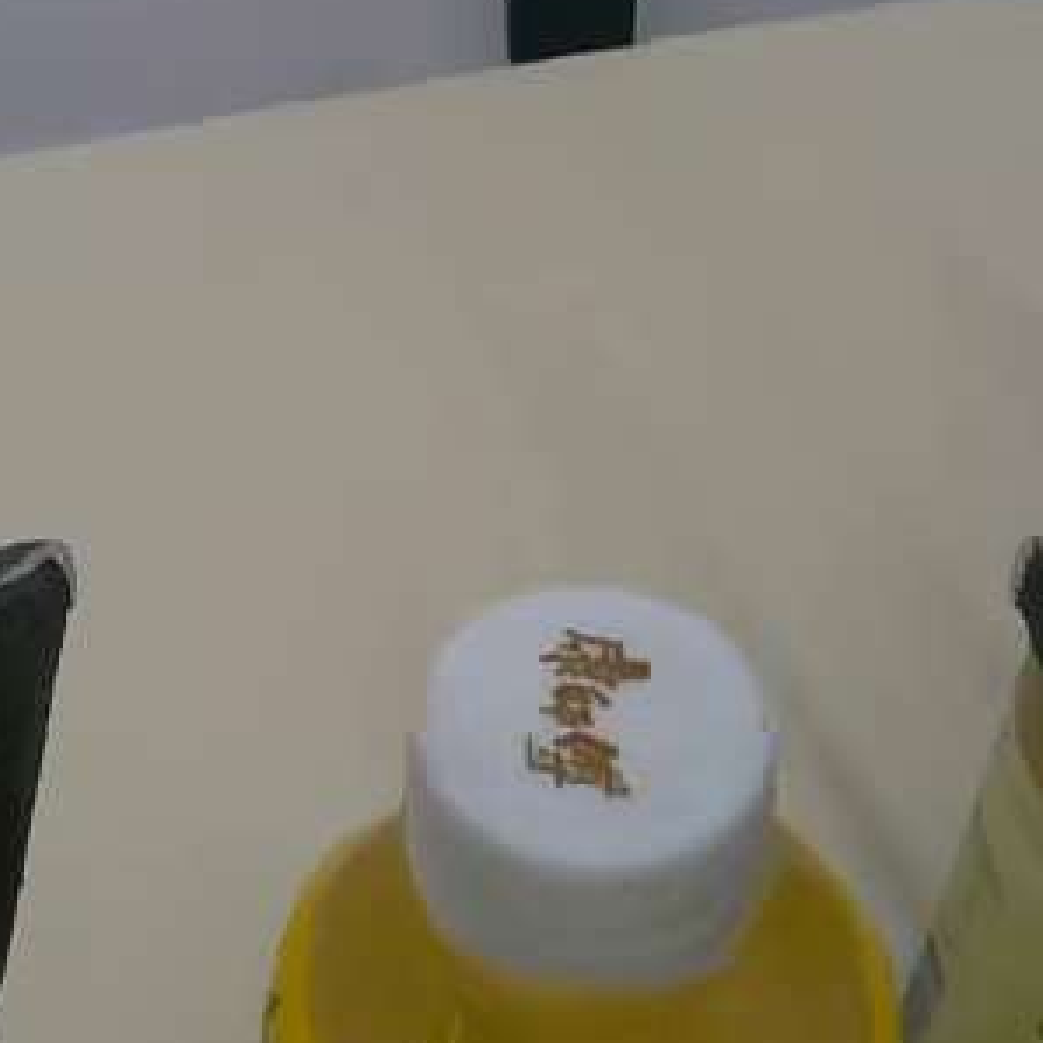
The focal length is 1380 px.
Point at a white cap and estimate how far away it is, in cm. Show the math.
Pixel: (593, 782)
Opposite edges: (591, 589), (591, 981)
Size in the image = 981 − 589 = 392 px
Physical size ≈ 3.2 cm
Depth = focal length × physical size ÷ size in the image = 1380 × 3.2 ÷ 392 = 11.3 cm
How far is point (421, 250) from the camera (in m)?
0.447
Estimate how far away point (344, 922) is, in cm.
13.6
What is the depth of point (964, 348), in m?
0.393
